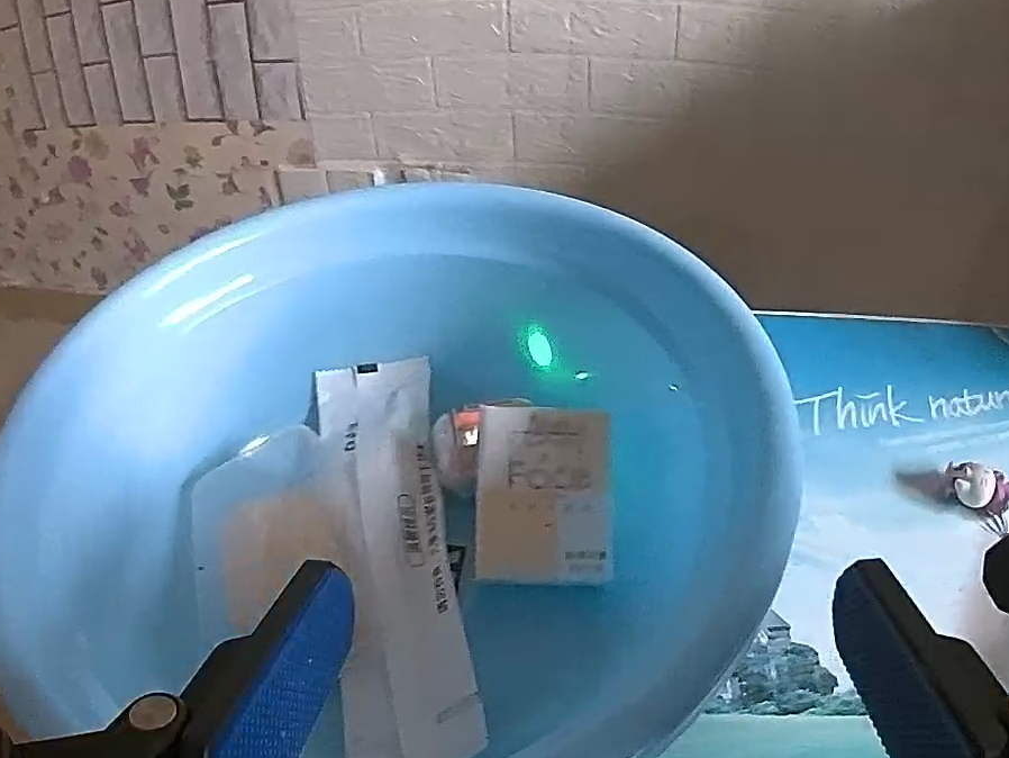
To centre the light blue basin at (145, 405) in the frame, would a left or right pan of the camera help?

left

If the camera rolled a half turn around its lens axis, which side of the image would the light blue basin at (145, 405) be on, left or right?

right

